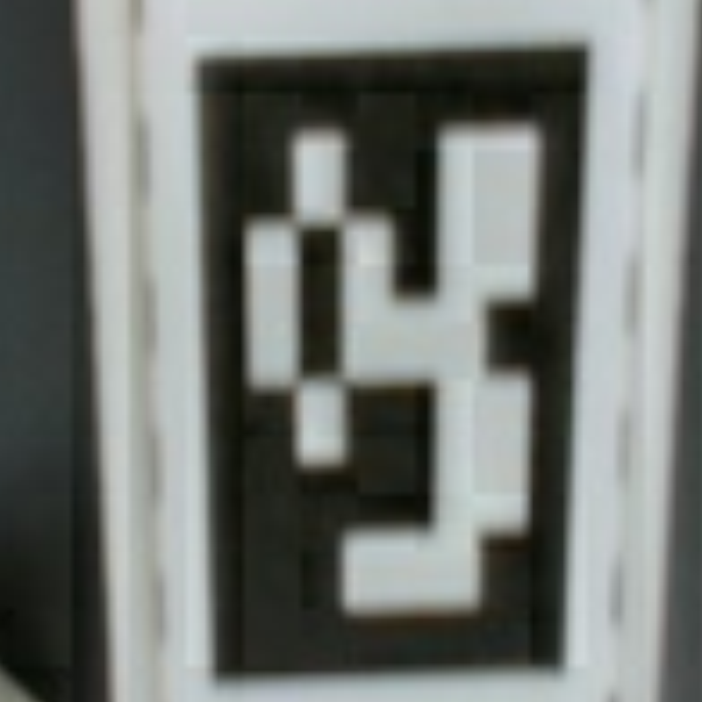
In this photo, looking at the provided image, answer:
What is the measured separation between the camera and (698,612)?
5.40 inches

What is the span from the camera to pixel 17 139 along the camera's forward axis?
0.13 meters

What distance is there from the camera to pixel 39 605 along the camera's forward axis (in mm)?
135

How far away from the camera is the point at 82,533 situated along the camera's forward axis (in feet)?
0.44

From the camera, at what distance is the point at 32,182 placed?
0.13 meters

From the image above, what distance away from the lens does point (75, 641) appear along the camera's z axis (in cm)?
13.6

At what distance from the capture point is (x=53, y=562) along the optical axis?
0.13 metres

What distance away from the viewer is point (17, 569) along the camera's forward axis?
0.441ft

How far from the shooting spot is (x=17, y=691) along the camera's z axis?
137mm
